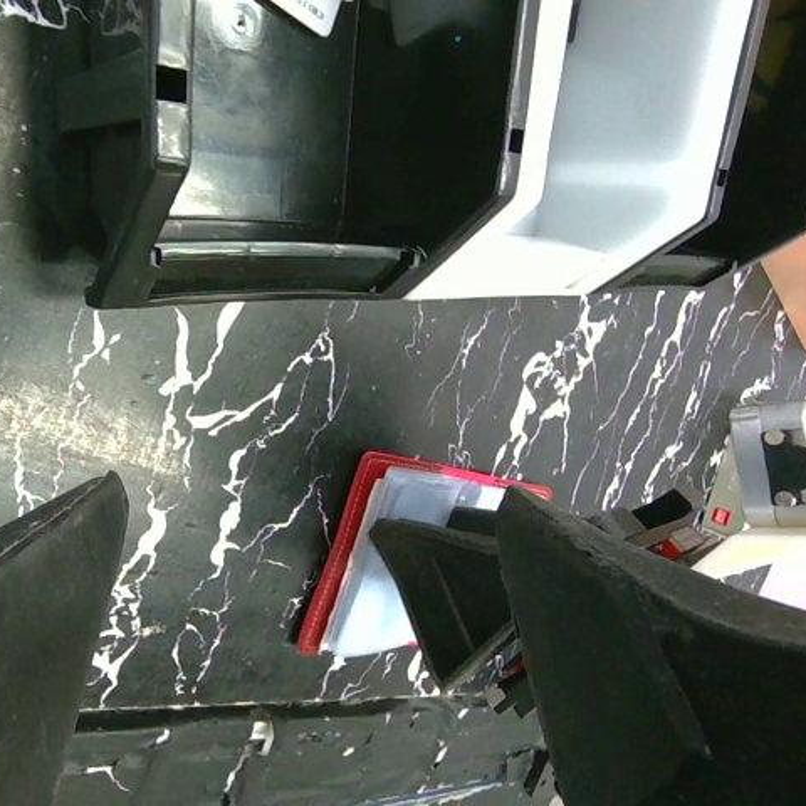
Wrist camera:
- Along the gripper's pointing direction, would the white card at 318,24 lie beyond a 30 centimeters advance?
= no
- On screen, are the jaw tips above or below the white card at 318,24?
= below
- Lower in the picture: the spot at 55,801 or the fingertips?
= the spot at 55,801
